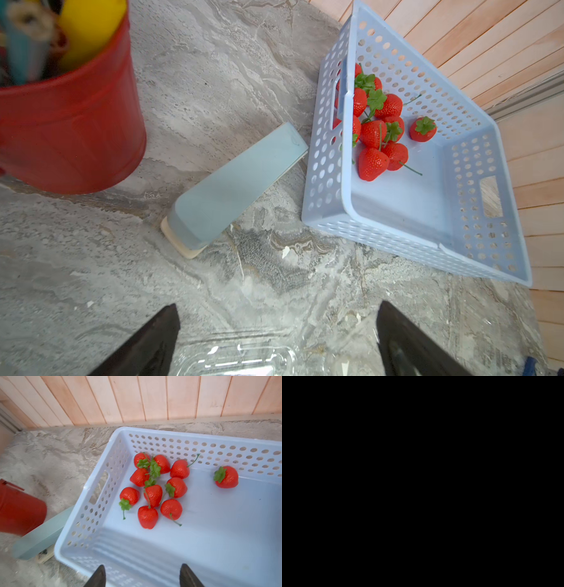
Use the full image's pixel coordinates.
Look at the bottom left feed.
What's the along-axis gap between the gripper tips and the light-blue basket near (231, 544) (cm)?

About 11.1 centimetres along the axis.

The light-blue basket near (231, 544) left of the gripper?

No

